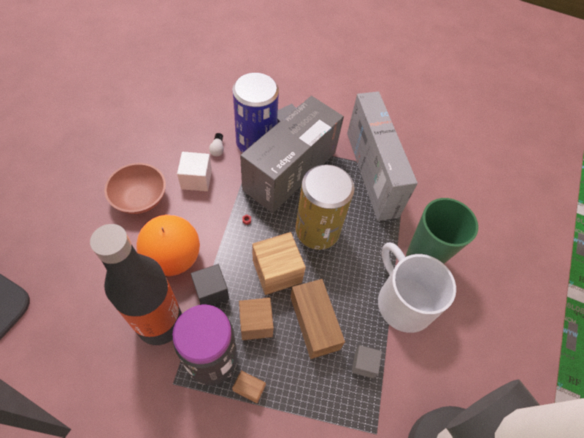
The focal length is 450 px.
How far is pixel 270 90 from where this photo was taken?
633mm

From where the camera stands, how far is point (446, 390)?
56.0 centimetres

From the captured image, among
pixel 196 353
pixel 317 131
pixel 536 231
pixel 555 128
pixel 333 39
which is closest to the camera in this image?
pixel 196 353

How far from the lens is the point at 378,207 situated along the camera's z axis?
0.666m

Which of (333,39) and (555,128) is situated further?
(333,39)

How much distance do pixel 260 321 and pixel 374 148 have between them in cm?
29.3

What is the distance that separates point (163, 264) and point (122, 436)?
200 millimetres

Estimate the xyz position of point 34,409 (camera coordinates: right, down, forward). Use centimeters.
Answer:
(-21.1, 15.6, 36.6)

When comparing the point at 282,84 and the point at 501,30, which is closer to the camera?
the point at 282,84

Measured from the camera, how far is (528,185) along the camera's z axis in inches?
28.88

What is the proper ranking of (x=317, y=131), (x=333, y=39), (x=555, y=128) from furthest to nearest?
1. (x=333, y=39)
2. (x=555, y=128)
3. (x=317, y=131)

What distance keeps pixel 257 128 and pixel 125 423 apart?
422 mm

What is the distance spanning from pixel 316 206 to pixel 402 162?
0.156 m

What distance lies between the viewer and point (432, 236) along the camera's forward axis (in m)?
0.543

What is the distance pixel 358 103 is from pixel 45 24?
627 mm

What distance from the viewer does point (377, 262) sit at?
2.111 feet

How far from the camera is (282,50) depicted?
2.819 ft

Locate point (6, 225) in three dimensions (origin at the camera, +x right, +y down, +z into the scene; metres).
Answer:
(-0.405, 0.009, 0.635)

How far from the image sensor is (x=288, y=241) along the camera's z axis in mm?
590

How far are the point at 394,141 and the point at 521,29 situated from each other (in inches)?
21.19

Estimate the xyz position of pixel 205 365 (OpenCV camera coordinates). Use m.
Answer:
(-0.088, 0.149, 0.455)

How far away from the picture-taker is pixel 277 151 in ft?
2.044
